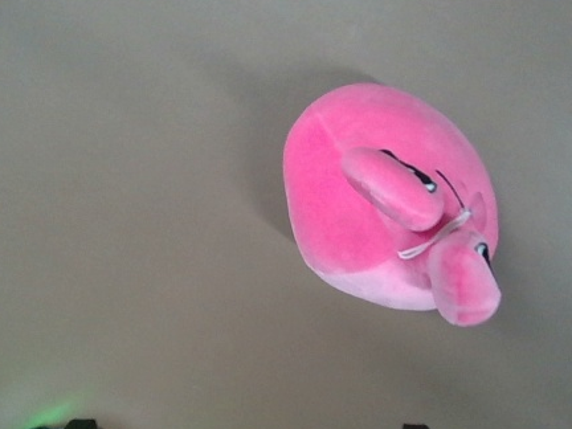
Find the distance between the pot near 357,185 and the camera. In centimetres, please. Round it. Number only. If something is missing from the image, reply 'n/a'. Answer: n/a
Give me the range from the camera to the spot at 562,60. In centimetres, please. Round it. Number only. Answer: 40
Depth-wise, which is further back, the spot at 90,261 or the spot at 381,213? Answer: spot at 90,261
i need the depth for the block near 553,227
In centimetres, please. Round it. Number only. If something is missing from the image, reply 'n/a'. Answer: n/a
